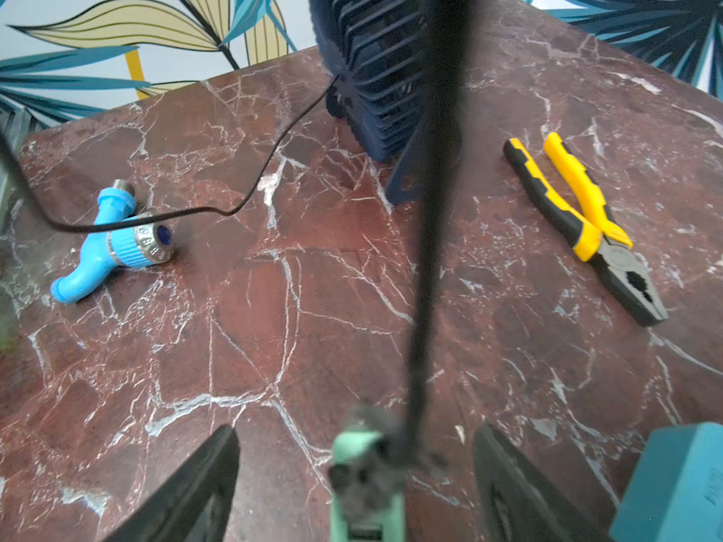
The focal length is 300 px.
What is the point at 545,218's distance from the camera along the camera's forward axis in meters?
0.257

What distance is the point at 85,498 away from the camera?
173mm

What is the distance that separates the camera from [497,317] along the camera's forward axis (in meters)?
0.216

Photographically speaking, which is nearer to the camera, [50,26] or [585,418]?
[585,418]

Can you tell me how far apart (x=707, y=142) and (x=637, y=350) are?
0.235 m

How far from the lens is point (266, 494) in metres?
0.171

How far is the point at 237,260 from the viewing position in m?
0.251

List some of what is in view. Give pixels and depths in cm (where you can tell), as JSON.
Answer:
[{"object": "blue tap", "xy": [116, 240], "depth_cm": 22.3}, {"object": "green plug", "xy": [358, 450]}]

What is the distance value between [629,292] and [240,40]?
0.538m

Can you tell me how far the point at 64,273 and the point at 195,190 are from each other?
12.6 centimetres

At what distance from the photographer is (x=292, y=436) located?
7.27 inches

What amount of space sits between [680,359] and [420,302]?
0.163m

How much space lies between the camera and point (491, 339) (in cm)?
20.9

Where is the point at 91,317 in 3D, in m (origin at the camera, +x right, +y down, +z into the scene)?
(-0.211, 0.034, 0.231)

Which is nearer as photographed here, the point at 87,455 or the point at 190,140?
the point at 87,455

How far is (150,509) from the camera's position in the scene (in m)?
0.063

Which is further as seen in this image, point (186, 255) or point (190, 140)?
point (190, 140)

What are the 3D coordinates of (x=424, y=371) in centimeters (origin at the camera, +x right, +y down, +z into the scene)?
(4.0, 6.0, 19.9)
